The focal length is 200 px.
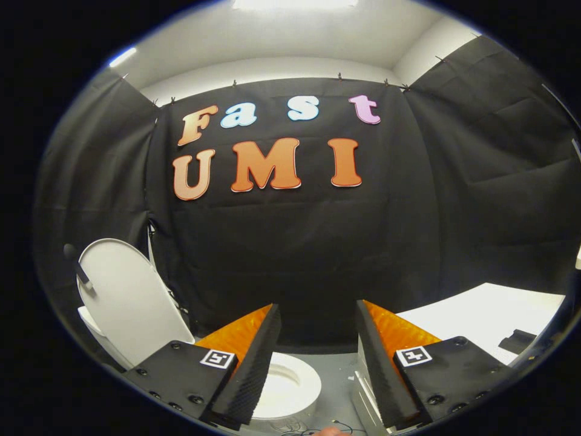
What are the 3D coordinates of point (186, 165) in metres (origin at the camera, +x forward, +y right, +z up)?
(1.143, -0.724, 0.406)

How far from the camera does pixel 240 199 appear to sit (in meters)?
1.109

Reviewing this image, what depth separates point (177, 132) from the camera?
114.3 centimetres

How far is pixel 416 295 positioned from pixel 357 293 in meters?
0.424

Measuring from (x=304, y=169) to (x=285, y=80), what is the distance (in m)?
0.890

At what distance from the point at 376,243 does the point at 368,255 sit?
92mm

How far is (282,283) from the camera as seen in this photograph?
43.61 inches

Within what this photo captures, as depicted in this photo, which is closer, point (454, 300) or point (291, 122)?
point (454, 300)

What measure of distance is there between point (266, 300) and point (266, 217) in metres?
0.599

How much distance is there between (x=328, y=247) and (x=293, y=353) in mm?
1014

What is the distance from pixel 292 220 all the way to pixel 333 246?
0.279m

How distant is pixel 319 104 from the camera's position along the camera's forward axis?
106.8cm

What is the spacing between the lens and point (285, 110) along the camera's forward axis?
1.087 meters

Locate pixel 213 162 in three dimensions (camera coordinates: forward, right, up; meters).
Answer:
(1.120, -0.498, 0.395)

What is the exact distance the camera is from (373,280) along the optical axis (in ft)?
3.378

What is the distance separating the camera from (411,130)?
0.976m

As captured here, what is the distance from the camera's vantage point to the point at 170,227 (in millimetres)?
1234

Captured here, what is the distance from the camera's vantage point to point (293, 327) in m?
1.122

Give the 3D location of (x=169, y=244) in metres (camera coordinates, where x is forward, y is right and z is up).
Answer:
(1.259, -0.928, -0.218)
